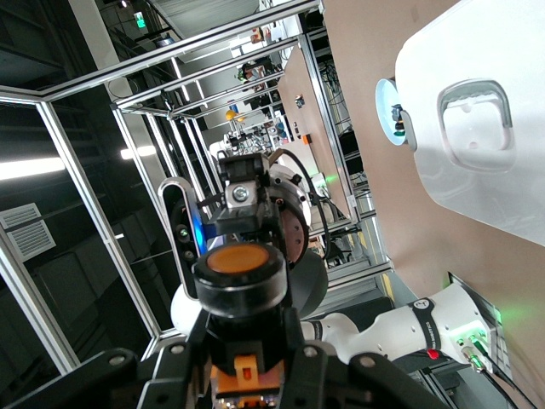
[request] What depth would a depth sensor at the camera report for pixel (397,100) (inches)?
[reply] 33.1 inches
[request] Okay, pixel (45,104) versus pixel (449,157): which one's closer to the camera?
[reply] pixel (449,157)
[request] Find the difference in distance from the camera, pixel (366,17) versus pixel (488,333). Use inches.
[reply] 5.3 inches
